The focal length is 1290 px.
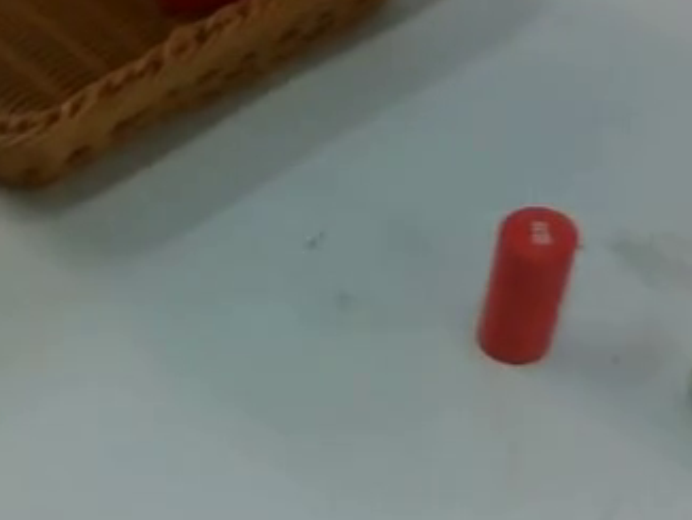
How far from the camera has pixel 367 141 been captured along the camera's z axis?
60.4 cm

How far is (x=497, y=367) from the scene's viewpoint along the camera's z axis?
0.51 metres

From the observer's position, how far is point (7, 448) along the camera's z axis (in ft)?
1.53

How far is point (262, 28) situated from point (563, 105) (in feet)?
0.49

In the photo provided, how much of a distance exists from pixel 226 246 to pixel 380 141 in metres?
0.10

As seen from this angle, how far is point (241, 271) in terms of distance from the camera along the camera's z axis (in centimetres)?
53.9

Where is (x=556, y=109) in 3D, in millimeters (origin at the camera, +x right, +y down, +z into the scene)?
(97, -69, 628)

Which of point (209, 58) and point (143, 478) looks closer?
point (143, 478)

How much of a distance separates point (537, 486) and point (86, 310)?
19.0cm

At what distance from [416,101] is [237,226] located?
0.12 metres

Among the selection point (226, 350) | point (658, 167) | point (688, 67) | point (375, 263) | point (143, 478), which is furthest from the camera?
point (688, 67)

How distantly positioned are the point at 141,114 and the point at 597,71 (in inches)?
8.84

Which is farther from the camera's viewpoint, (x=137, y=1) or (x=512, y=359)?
(x=137, y=1)

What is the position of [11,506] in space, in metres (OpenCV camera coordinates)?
(-0.118, 0.087, 0.447)

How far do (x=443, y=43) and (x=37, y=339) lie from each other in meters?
0.27

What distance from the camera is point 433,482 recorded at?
0.47 metres

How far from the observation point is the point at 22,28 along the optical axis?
0.62 metres

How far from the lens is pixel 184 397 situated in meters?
0.49

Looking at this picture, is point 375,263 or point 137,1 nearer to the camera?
point 375,263

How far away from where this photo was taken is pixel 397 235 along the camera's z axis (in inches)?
22.08

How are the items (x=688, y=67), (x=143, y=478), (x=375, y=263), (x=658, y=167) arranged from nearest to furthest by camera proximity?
1. (x=143, y=478)
2. (x=375, y=263)
3. (x=658, y=167)
4. (x=688, y=67)

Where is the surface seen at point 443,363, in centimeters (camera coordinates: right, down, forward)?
(3.8, 4.0, 51.1)

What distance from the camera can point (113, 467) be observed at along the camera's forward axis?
0.46 m
